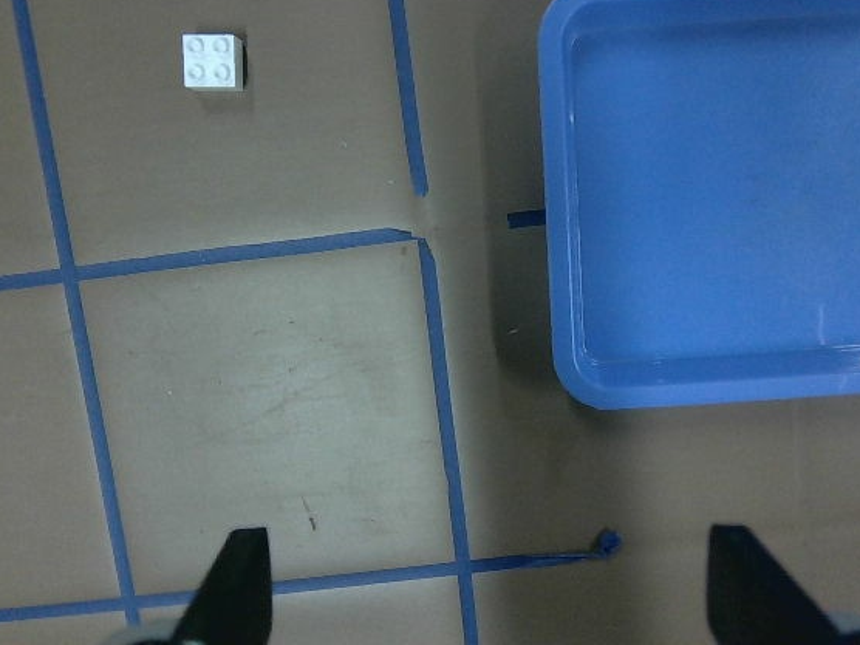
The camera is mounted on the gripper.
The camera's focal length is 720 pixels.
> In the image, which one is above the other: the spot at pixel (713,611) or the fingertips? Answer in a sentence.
In the image, the fingertips are above the spot at pixel (713,611).
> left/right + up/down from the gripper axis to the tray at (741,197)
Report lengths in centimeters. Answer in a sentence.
It's 19 cm right and 8 cm up in the gripper's frame.
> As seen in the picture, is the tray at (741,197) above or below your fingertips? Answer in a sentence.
The tray at (741,197) appears above the fingertips in the picture.
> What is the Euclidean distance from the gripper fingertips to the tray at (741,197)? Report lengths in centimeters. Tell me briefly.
About 38 cm from the tray at (741,197).
